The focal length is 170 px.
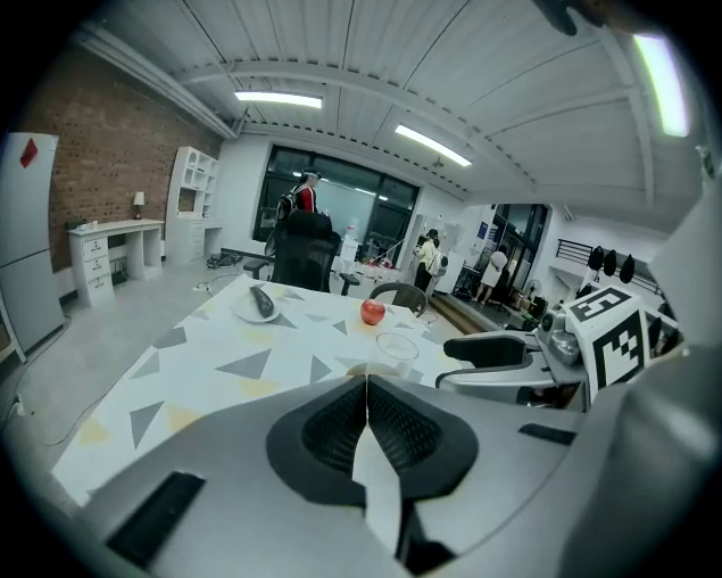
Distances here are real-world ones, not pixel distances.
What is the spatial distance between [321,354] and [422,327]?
0.41 m

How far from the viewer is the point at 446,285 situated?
3778 millimetres

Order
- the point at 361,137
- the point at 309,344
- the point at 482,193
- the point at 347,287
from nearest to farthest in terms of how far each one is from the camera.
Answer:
the point at 309,344 → the point at 347,287 → the point at 361,137 → the point at 482,193

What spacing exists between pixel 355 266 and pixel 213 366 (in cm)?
350.7

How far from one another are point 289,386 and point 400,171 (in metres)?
4.15

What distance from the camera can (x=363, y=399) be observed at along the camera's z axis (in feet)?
0.32

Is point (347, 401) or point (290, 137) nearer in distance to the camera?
point (347, 401)

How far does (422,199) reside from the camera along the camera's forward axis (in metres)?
3.50

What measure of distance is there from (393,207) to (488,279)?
284.1 cm

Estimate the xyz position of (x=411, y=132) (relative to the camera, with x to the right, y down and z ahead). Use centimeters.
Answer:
(62.7, -200.5, 170.6)

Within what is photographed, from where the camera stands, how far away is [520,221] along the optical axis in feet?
12.94

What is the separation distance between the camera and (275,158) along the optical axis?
10.125 ft

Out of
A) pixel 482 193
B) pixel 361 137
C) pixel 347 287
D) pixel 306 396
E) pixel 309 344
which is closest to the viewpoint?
pixel 306 396

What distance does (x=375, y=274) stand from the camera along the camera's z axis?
3712 mm

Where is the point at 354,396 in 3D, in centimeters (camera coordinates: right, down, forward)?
(-0.4, 6.1, 8.8)

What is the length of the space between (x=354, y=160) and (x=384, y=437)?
14.104ft

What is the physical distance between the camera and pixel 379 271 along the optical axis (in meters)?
3.71

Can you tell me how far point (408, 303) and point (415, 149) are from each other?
2.99m

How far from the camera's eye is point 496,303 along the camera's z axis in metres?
3.90

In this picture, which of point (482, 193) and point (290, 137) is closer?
point (290, 137)

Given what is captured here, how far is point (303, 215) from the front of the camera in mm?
1175

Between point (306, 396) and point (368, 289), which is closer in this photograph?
point (306, 396)

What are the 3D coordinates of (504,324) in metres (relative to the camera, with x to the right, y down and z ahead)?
(2.585, 0.645, 2.533)
